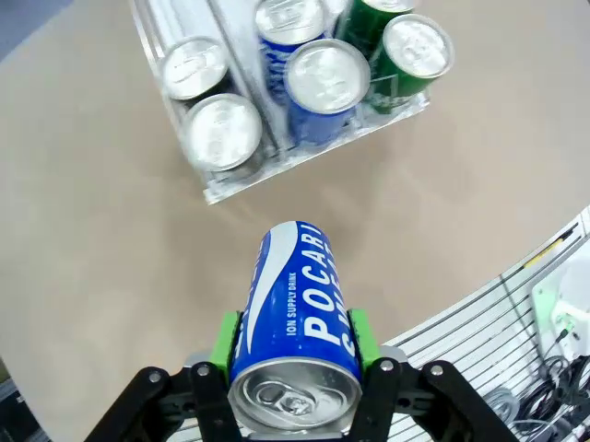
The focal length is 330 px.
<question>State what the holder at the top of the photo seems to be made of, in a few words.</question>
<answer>clear plastic</answer>
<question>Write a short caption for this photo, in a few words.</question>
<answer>Gripper holding a blue Pocari Sweat can</answer>
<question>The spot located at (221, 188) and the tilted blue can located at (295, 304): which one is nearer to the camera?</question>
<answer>tilted blue can</answer>
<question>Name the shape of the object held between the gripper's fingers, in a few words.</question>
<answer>a cylinder</answer>
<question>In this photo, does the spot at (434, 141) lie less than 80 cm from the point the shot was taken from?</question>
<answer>Yes</answer>
